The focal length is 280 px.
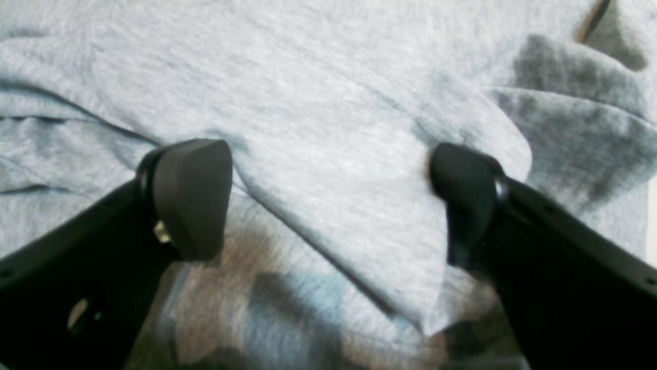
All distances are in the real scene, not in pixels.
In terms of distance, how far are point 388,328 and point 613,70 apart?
120 mm

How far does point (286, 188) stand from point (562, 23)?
0.134m

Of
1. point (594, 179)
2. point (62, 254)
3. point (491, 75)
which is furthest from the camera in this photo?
point (491, 75)

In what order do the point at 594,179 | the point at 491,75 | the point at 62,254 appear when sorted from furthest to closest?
the point at 491,75
the point at 594,179
the point at 62,254

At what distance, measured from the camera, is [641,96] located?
9.5 cm

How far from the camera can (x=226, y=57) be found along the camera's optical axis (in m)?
0.114

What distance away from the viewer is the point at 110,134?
0.089m

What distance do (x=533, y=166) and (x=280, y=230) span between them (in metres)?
0.087

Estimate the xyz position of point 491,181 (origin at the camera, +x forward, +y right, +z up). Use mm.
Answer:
(65, 38, 1)

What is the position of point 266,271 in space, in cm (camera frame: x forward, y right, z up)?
(9.7, -2.2, -3.0)

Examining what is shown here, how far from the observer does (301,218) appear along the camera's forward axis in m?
0.095

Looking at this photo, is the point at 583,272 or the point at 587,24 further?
the point at 587,24

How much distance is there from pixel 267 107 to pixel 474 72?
89mm

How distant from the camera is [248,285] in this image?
0.096 metres

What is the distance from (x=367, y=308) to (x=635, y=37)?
14.3 cm

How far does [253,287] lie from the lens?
0.096 meters

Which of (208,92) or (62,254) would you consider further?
(208,92)

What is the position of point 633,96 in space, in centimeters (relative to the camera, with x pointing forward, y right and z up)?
(9.6, 10.5, 3.1)

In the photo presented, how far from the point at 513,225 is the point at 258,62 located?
0.346 feet

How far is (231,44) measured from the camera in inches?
4.53

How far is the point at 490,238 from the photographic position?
0.069 meters

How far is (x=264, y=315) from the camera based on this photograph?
0.094 meters
